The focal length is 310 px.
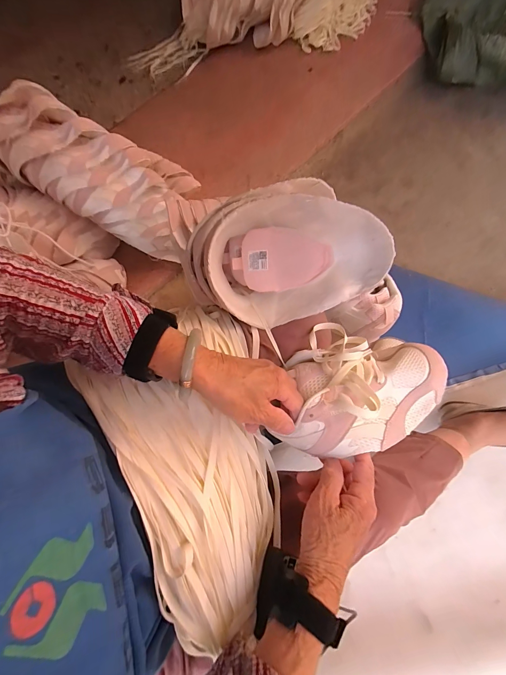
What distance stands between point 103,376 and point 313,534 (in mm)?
259

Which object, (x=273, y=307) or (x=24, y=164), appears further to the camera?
(x=24, y=164)

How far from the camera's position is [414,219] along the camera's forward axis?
84.7cm

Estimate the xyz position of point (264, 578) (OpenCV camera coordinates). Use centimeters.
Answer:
(1.2, 24.2, 30.7)

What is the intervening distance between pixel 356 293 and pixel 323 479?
0.681ft

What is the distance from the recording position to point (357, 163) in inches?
34.22

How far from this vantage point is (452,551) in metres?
0.649

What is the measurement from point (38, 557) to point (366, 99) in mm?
1280

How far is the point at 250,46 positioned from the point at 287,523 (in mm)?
1328

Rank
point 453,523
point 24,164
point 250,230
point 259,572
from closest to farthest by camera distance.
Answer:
point 259,572 < point 250,230 < point 24,164 < point 453,523

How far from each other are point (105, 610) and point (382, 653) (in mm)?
634

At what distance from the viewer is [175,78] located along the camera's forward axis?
1021mm

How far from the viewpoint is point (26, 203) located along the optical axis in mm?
613

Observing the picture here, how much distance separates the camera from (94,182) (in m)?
0.574

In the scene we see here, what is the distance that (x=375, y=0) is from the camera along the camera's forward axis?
1.037 meters

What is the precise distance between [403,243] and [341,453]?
0.723 m

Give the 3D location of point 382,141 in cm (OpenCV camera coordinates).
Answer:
(37.3, -56.6, 88.2)

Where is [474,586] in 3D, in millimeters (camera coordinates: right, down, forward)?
(448, 504, 619)

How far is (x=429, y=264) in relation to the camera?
82.3 centimetres

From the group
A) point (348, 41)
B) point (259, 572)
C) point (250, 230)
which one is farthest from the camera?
point (348, 41)

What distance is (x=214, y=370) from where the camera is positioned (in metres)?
0.265

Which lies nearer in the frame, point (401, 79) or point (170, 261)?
point (170, 261)
